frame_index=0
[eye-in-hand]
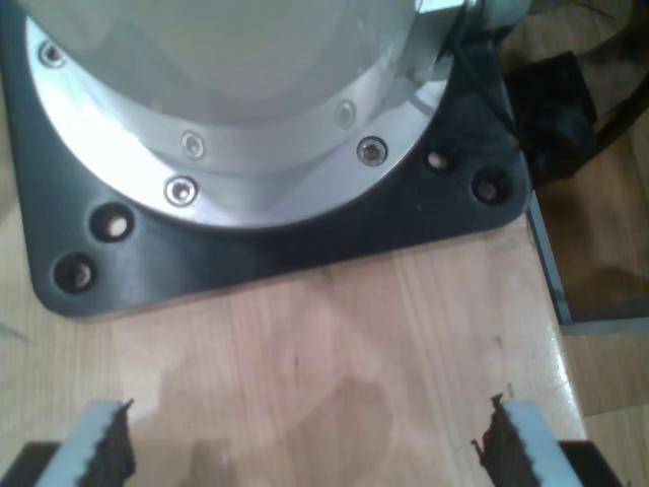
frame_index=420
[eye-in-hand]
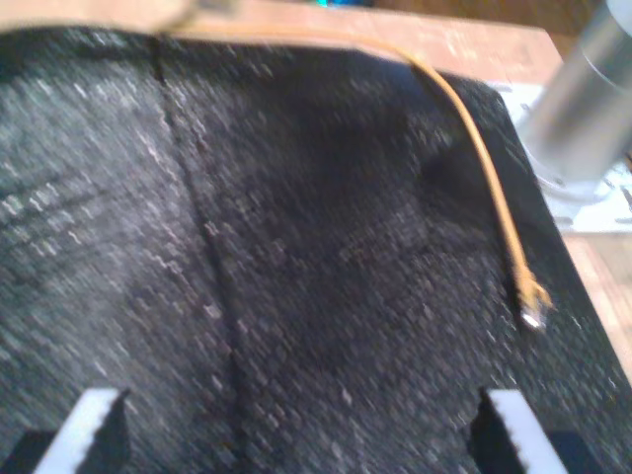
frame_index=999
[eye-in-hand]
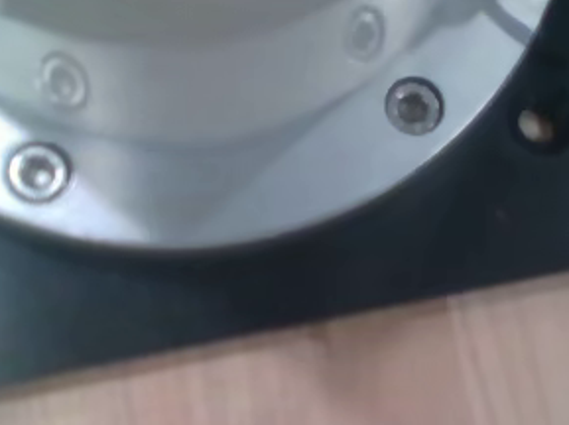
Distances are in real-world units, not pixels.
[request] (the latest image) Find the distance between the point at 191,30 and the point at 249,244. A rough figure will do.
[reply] ~66 mm
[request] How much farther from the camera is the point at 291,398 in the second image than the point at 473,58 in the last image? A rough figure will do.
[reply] 147 mm
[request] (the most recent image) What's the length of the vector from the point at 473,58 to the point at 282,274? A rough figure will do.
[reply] ~41 mm
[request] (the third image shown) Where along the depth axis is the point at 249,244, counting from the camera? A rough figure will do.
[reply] ~166 mm
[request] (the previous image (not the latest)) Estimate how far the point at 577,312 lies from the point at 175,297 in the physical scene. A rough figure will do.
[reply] ~260 mm
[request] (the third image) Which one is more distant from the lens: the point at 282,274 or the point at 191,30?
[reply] the point at 282,274
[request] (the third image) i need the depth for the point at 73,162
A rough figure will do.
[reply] ~148 mm
